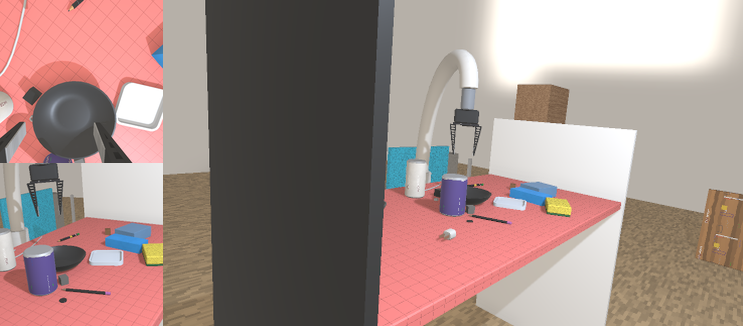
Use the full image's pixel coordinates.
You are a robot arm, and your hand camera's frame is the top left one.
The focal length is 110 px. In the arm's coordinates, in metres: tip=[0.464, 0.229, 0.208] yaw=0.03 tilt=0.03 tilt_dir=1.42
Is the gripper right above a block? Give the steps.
Block: at (32, 95)
Spot straight below the gripper: (65, 91)
Offset right in the image ≈ -0.067 m
Offset up in the image ≈ -0.006 m
Image right, in the arm's axes = (cos(yaw), sin(yaw)) = (cos(0.03), sin(0.03)) = (1.000, 0.030)
Image up, in the arm's axes = (-sin(yaw), cos(yaw)) = (-0.030, 1.000)
Move = offset right × image right + offset up × image up = -0.067 × (1.000, 0.030) + (-0.006) × (-0.030, 1.000) = (-0.067, -0.008) m
Goal = tip + move = (0.464, 0.229) + (-0.067, -0.008) = (0.397, 0.221) m
Distance to move = √((-0.067)² + (-0.008)²) = 0.067 m
Lined up (within 0.02 m)? 0.067 ≥ 0.02, so no
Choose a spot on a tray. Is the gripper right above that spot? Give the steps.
Tray: at (141, 106)
Spot straight below the gripper: (65, 91)
Offset right in the image ≈ 0.172 m
Offset up in the image ≈ -0.037 m
Image right, in the arm's axes = (cos(yaw), sin(yaw)) = (cos(0.03), sin(0.03)) = (1.000, 0.030)
Image up, in the arm's axes = (-sin(yaw), cos(yaw)) = (-0.030, 1.000)
Move = offset right × image right + offset up × image up = 0.172 × (1.000, 0.030) + (-0.037) × (-0.030, 1.000) = (0.173, -0.032) m
Goal = tip + move = (0.464, 0.229) + (0.173, -0.032) = (0.637, 0.197) m
Distance to move = √(0.173² + (-0.032)²) = 0.176 m
Lined up (within 0.02 m)? 0.176 ≥ 0.02, so no
